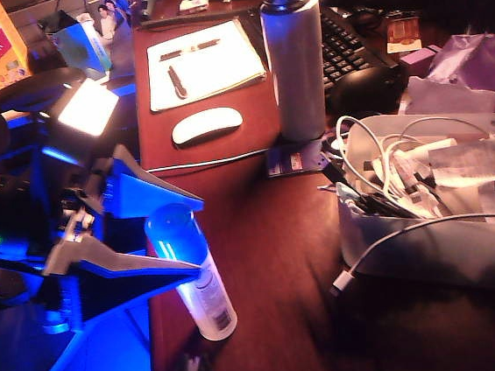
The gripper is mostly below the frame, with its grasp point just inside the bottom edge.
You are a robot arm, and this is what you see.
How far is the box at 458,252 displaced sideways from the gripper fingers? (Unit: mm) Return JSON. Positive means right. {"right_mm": 193}
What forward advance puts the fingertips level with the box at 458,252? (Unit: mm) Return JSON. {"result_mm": 205}
